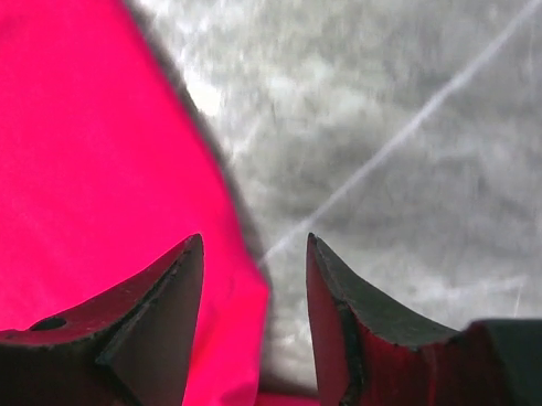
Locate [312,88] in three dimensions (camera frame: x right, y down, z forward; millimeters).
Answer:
(15, -41, 155)

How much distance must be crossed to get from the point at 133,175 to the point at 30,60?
57 mm

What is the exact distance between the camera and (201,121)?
0.166 metres

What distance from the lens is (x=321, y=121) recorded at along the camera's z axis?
0.526 feet

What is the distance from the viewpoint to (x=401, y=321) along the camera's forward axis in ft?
0.251

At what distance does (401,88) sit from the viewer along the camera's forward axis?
0.151 meters

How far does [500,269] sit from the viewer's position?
18.0 centimetres

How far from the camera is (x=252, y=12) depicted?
0.477 ft

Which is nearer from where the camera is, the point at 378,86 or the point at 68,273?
the point at 378,86

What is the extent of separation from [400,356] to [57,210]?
7.07 inches

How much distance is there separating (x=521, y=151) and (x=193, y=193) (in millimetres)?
125

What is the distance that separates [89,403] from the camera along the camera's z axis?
0.199ft

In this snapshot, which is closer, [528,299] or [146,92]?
[146,92]

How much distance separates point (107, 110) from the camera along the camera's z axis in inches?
6.47

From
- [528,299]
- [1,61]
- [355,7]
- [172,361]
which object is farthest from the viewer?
[528,299]

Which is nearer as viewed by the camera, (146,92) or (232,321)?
(146,92)

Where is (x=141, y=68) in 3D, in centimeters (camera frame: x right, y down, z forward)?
(-4.7, -4.9, 15.5)

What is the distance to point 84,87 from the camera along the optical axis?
6.33 inches

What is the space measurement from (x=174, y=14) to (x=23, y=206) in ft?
0.358

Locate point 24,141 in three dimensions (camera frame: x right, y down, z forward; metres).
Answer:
(-0.100, -0.025, 0.174)

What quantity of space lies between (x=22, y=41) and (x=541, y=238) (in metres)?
0.213

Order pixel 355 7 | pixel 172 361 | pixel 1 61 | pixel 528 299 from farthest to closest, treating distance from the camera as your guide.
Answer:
pixel 528 299, pixel 1 61, pixel 355 7, pixel 172 361

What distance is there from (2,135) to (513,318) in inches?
9.06
